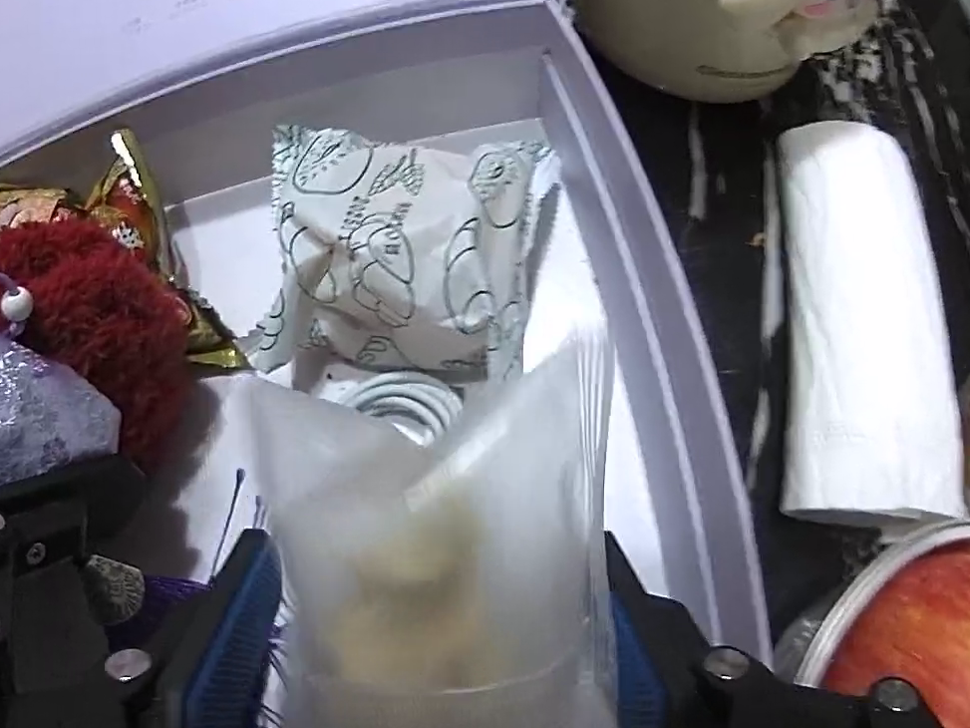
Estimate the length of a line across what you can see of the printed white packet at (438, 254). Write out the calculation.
True span ≈ 6.5 cm
Edge pixels: (278, 242), (528, 262)
Apparent span = √((528 − 278)² + (262 − 242)²) = 251 px
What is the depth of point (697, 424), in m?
0.125
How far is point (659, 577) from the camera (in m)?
0.154
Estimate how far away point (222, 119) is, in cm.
18.1
